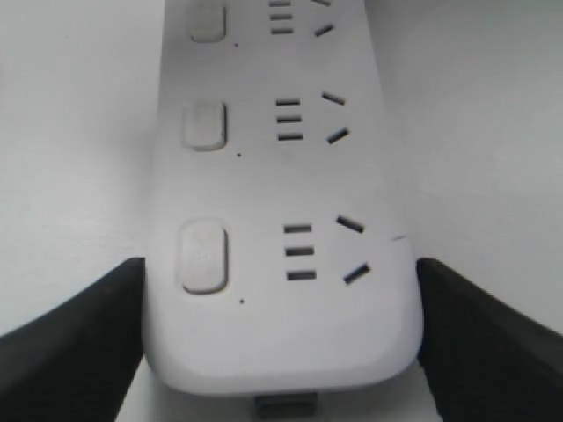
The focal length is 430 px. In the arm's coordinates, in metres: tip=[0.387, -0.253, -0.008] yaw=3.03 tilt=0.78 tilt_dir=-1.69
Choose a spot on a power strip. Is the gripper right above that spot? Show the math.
Power strip: at (282, 325)
Spot straight below the gripper: (286, 306)
Offset right in the image ≈ -0.001 m
Offset up in the image ≈ -0.007 m
Image right, in the arm's axes = (cos(yaw), sin(yaw)) = (cos(3.03), sin(3.03)) = (-0.994, 0.111)
Image up, in the arm's axes = (-sin(yaw), cos(yaw)) = (-0.111, -0.994)
Move = offset right * image right + offset up * image up = -0.001 * (-0.994, 0.111) + (-0.007) * (-0.111, -0.994) = (0.002, 0.007) m
Goal = tip + move = (0.387, -0.253) + (0.002, 0.007) = (0.389, -0.246) m
Distance to move = sqrt(0.002^2 + 0.007^2) = 0.007 m
Lined up (within 0.02 m)? 0.007 < 0.02, so yes
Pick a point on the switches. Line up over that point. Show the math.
Switches: at (202, 257)
Spot straight below the gripper: (286, 306)
Offset right in the image ≈ -0.021 m
Offset up in the image ≈ 0.009 m
Image right, in the arm's axes = (cos(yaw), sin(yaw)) = (cos(3.03), sin(3.03)) = (-0.994, 0.111)
Image up, in the arm's axes = (-sin(yaw), cos(yaw)) = (-0.111, -0.994)
Move = offset right * image right + offset up * image up = -0.021 * (-0.994, 0.111) + 0.009 * (-0.111, -0.994) = (0.020, -0.011) m
Goal = tip + move = (0.387, -0.253) + (0.020, -0.011) = (0.407, -0.264) m
Distance to move = sqrt(0.020^2 + (-0.011)^2) = 0.023 m
Lined up already (within 0.02 m)? 0.023 >= 0.02, so no
